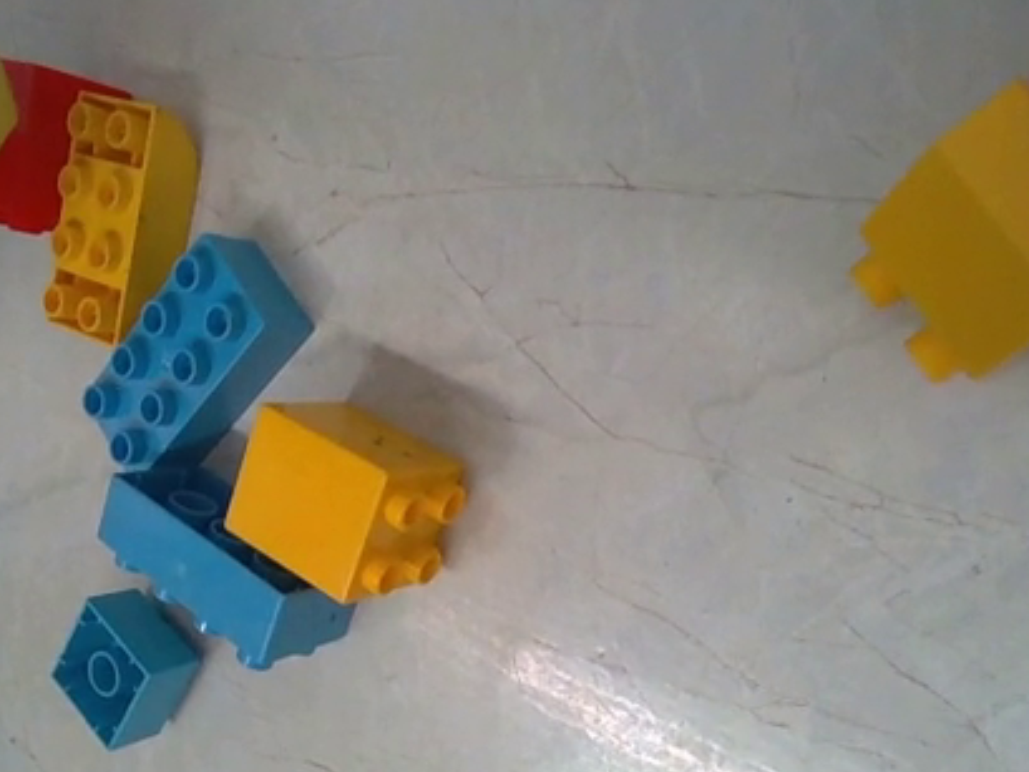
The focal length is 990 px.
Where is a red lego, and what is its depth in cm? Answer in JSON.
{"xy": [13, 192], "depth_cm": 26.6}
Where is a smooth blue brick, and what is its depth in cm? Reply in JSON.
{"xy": [210, 343], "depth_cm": 24.6}
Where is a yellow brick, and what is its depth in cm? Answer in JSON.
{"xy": [1007, 230], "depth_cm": 13.9}
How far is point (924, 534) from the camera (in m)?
0.177
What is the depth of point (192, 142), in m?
0.268
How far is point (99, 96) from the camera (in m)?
0.258
